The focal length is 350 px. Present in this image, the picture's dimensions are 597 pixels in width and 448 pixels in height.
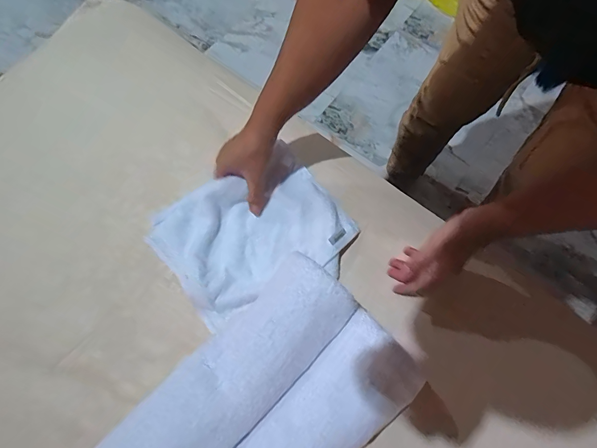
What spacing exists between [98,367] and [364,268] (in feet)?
1.302

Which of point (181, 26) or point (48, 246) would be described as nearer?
point (48, 246)

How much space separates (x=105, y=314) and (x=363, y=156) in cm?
83.7

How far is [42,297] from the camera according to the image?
1.721ft

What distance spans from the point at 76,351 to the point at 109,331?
49mm

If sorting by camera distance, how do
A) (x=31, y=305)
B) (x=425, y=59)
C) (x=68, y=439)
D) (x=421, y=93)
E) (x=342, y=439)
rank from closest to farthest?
(x=342, y=439), (x=68, y=439), (x=31, y=305), (x=421, y=93), (x=425, y=59)

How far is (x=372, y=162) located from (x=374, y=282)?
62.6 cm

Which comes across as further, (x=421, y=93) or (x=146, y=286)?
(x=421, y=93)

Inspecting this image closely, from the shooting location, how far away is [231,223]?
540 millimetres

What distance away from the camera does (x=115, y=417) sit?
0.466 m

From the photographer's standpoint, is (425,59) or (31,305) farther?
(425,59)

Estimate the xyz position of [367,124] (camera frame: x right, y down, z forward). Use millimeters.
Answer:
(230, -326, 1151)

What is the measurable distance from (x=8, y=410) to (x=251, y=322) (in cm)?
34.6

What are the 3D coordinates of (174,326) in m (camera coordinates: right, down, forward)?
(-0.173, 0.145, 0.510)

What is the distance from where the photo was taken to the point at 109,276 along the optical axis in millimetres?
530

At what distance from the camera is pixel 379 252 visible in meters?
0.561

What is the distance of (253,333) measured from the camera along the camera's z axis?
40.5cm

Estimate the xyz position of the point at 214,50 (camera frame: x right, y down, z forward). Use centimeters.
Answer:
(-29.2, -61.1, 126.6)

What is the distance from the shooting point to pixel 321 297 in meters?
0.399

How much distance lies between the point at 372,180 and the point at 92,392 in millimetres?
499

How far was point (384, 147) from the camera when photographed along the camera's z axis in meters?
1.089

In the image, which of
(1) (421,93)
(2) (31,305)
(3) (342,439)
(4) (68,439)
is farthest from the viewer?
(1) (421,93)

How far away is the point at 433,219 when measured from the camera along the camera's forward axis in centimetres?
54.9
